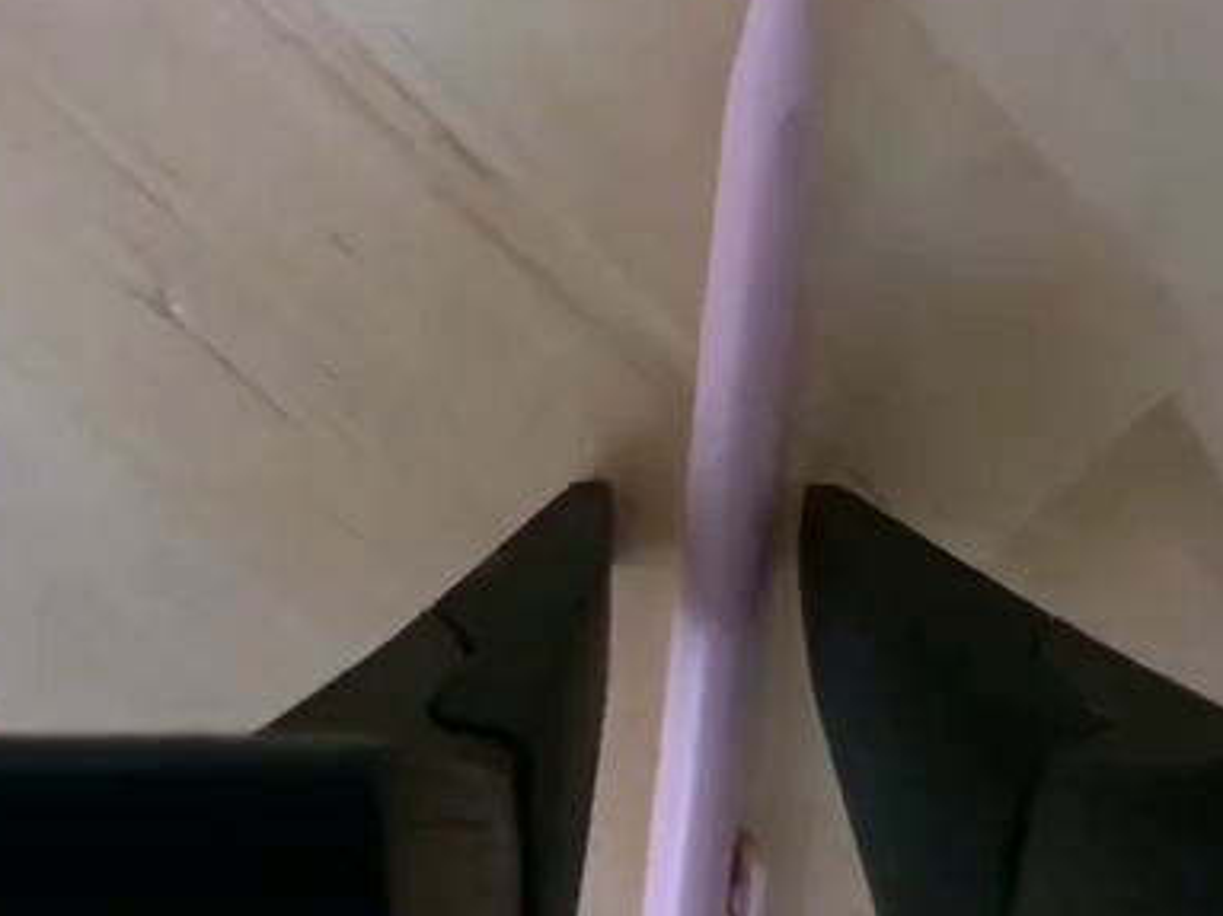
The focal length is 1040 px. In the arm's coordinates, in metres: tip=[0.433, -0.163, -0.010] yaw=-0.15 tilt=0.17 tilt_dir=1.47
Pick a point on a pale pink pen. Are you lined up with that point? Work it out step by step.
Pale pink pen: pixel (764, 142)
Going straight down, the gripper lands at: (721, 537)
Error right in the picture ~ 0.004 m
Error up in the picture ~ 0.041 m
Picture right, in the arm's axes = (cos(yaw), sin(yaw)) = (cos(-0.15), sin(-0.15)) = (0.989, -0.149)
Picture up, in the arm's axes = (-sin(yaw), cos(yaw)) = (0.149, 0.989)
Move = error right * picture right + error up * picture up = 0.004 * (0.989, -0.149) + 0.041 * (0.149, 0.989) = (0.010, 0.040) m
New position = tip + move = (0.433, -0.163) + (0.010, 0.040) = (0.443, -0.123) m
Length of the move = sqrt(0.010**2 + 0.040**2) = 0.041 m
Lined up (within 0.02 m)? 0.041 >= 0.02, so no
